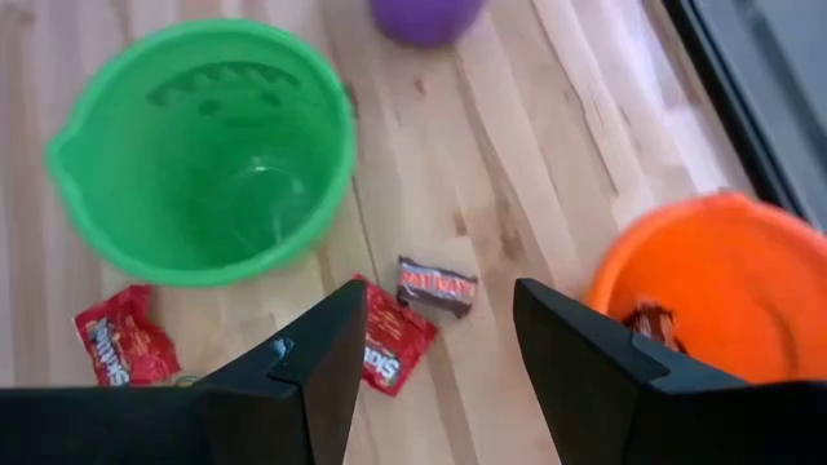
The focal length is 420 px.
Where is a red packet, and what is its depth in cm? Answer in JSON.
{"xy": [131, 348], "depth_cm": 31.9}
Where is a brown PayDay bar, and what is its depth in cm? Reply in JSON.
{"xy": [437, 288], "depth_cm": 33.5}
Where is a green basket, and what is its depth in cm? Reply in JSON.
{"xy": [199, 159], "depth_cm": 33.9}
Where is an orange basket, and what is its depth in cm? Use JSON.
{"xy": [719, 257], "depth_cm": 27.7}
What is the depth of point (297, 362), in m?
0.064
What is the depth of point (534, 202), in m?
0.378
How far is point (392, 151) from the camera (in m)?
0.387
